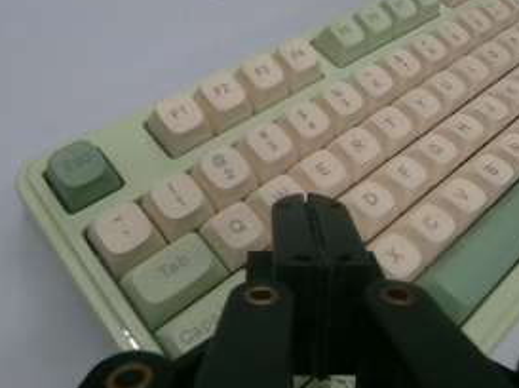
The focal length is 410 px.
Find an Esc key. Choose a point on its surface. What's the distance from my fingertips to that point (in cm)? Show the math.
Where the fingertips would meet: at (297, 233), depth ≈ 11.4 cm
Esc key: at (82, 174), depth ≈ 12.8 cm
Ahead = object depth - fingertip depth = 12.8 - 11.4 = 1.4 cm
Right of the fingertips ≈ -6.5 cm
Down from the fingertips ≈ -1.7 cm
Total distance = √(ahead² + right² + down²) = √(1.4² + (-6.5)² + (-1.7)²) = 6.9 cm
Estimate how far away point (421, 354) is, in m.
0.057
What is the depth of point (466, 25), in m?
0.197
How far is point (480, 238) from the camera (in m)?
0.138
